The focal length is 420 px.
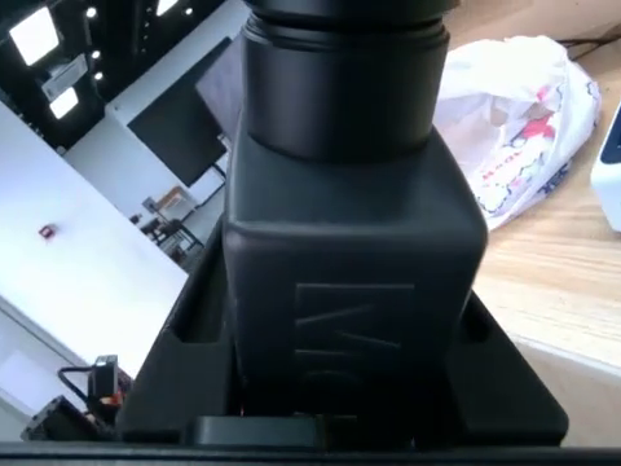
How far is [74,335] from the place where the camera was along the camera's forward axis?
361.1 cm

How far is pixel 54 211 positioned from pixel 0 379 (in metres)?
1.397

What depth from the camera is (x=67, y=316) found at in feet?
11.782

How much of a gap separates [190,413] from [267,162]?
0.041 metres

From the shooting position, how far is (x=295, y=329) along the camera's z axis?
0.066 meters

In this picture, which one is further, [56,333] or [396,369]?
[56,333]

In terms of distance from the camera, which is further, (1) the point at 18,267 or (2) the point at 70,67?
(2) the point at 70,67

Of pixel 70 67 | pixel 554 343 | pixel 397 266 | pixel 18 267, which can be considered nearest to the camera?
pixel 397 266

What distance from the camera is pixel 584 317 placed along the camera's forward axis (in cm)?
31.7

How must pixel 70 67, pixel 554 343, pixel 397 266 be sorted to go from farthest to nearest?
pixel 70 67 → pixel 554 343 → pixel 397 266

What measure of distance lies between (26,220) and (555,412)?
418.2cm

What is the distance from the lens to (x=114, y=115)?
4.933 meters

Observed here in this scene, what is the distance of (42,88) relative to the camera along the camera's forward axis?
426.5cm

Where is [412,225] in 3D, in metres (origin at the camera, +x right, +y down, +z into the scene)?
(0.014, -0.001, 0.058)

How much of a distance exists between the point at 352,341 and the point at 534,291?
346 mm

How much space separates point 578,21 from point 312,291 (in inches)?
30.36

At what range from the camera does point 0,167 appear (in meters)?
3.363

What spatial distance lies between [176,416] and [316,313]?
0.027 metres

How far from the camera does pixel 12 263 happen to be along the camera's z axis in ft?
11.177

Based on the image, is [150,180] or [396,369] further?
[150,180]

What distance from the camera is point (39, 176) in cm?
348.9

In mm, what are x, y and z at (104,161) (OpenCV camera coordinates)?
(-2469, -857, 4904)

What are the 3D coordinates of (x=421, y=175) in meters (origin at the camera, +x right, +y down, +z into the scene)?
(0.017, -0.009, 0.065)
